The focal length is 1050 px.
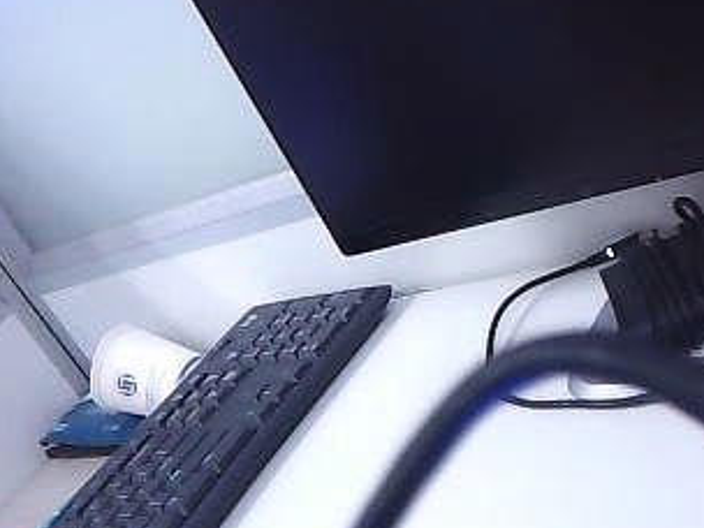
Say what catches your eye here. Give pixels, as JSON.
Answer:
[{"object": "data cable", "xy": [573, 404]}]

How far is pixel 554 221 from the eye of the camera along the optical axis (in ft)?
2.050

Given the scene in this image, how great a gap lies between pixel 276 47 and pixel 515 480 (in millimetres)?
243

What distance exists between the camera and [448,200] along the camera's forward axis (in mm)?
537

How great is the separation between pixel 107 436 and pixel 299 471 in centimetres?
32.8

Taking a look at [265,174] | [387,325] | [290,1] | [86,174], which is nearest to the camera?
[290,1]

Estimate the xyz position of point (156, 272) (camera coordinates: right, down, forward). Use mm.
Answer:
(-157, 7, 847)

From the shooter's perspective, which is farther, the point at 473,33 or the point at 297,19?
the point at 297,19

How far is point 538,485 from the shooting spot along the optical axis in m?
0.466

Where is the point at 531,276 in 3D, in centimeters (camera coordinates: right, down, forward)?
(11.0, 0.8, 64.7)

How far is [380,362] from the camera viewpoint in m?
0.650

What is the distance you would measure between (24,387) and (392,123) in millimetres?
552

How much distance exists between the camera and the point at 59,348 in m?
0.970

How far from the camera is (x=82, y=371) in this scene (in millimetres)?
982

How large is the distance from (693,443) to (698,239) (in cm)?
11.6

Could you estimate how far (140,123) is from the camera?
2.557 ft

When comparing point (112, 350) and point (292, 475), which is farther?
point (112, 350)

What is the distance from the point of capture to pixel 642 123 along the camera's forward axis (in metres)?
0.457
